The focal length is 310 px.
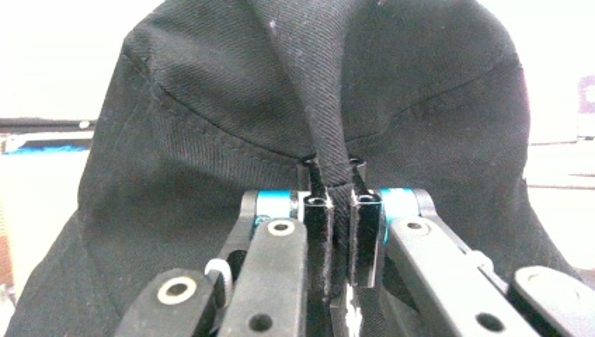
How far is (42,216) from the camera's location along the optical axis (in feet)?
4.97

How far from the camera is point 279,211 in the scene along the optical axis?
0.282 feet

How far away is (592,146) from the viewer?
1.38m

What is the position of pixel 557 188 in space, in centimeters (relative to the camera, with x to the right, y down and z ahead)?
(101.3, 8.1, 117.7)

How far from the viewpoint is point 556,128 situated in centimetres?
138.7

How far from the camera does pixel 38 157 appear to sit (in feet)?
4.98

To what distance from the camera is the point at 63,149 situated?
158.7 cm

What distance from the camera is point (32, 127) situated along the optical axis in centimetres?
94.3

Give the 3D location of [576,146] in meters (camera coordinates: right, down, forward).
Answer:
(1.277, -0.098, 1.388)

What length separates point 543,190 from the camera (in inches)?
46.93

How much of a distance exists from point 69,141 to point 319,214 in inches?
78.26

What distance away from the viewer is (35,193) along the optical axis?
1505 mm

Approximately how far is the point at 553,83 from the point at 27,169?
8.347 feet

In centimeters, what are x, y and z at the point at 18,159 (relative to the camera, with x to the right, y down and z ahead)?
(-136.7, -4.3, 148.8)
